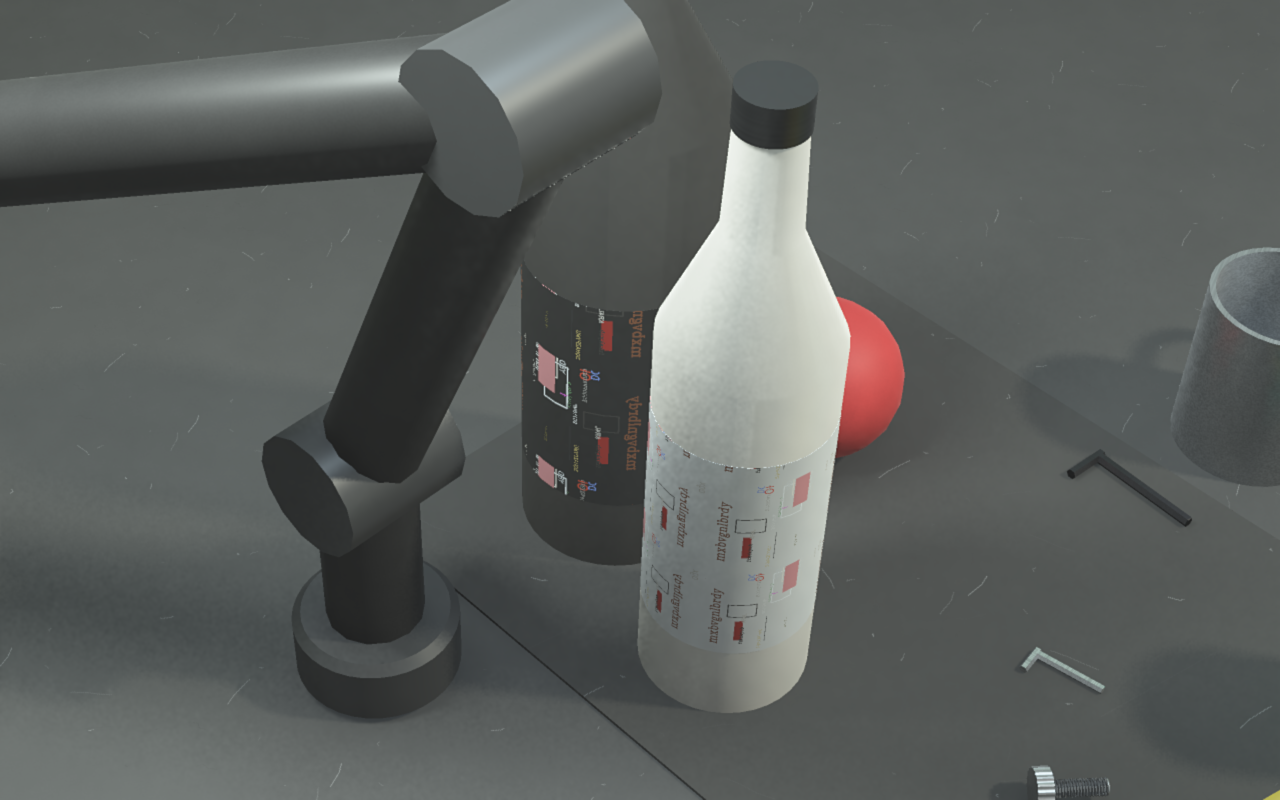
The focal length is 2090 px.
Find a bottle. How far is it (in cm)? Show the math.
Position in the image: (743, 422)
Opposite edges: (651, 381), (843, 391)
Apparent span = sqrt((843 - 651)^2 + (391 - 381)^2) = 192 px
Physical span ≈ 7.4 cm
Depth = focal length * physical span / apparent span = 2090 * 7.4 / 192 = 80.6 cm
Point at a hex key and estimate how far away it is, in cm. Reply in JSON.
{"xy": [1130, 482], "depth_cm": 101.2}
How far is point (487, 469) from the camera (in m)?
1.009
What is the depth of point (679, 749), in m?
0.890
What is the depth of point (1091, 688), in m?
0.921
